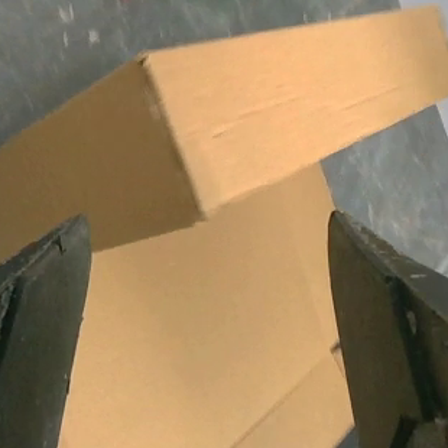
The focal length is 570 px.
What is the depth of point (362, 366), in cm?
11.5
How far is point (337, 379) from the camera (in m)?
0.502
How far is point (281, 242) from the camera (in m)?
0.491
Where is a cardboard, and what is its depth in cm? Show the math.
Pixel: (192, 127)
Opposite edges: (171, 50), (244, 196)
Size in pixels = √((244 − 171)² + (196 − 50)²) = 163 px
Actual size ≈ 5.8 cm
Depth = focal length × actual size ÷ size in pixels = 570 × 5.8 ÷ 163 = 20.3 cm
